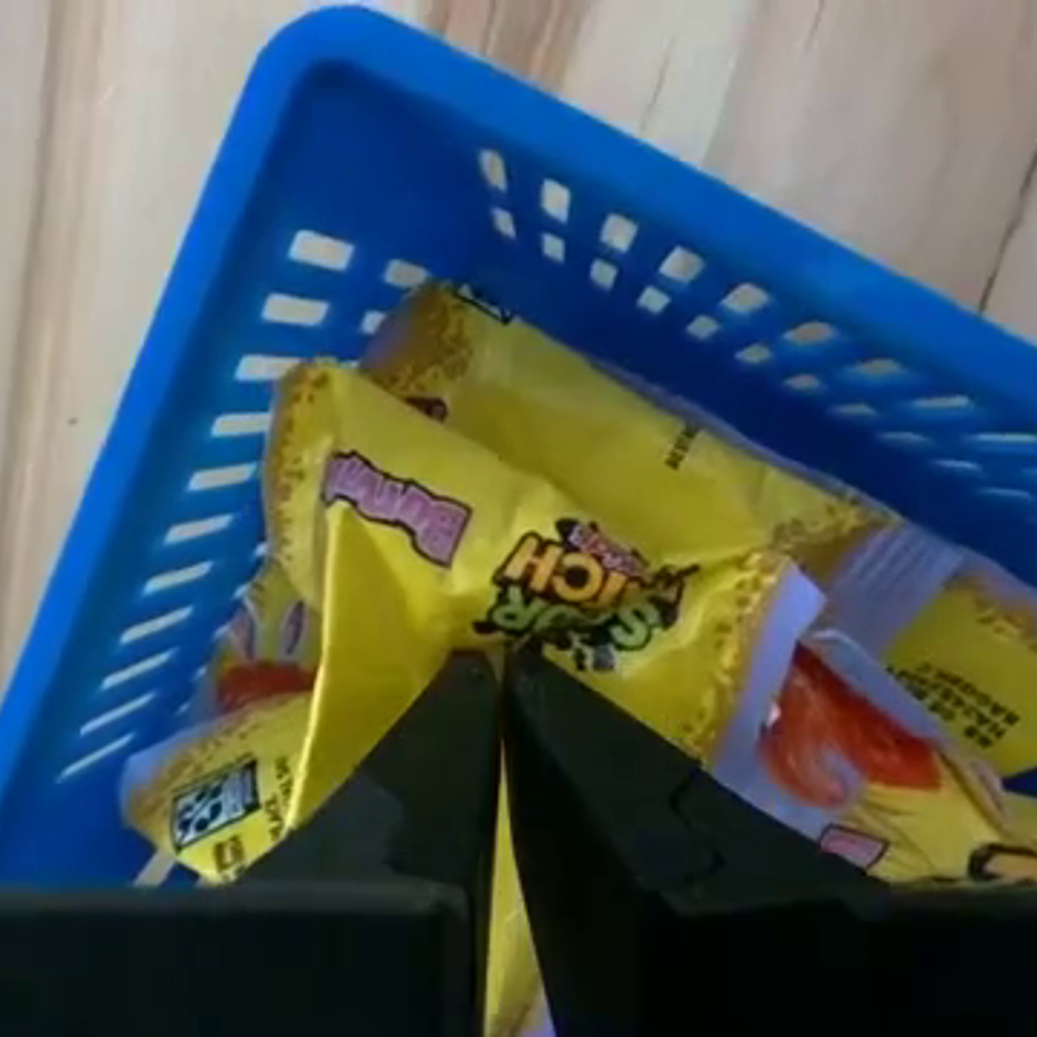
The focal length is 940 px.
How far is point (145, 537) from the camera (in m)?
0.103
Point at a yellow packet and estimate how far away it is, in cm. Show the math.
Location: (666, 479)
Opposite edges: (385, 328), (834, 563)
Span in pixels = √((834 − 385)² + (563 − 328)²) = 507 px
Physical span ≈ 6.1 cm
Depth = focal length × physical span / span in pixels = 940 × 6.1 / 507 = 11.3 cm
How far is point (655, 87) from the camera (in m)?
0.128
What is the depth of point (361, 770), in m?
0.074
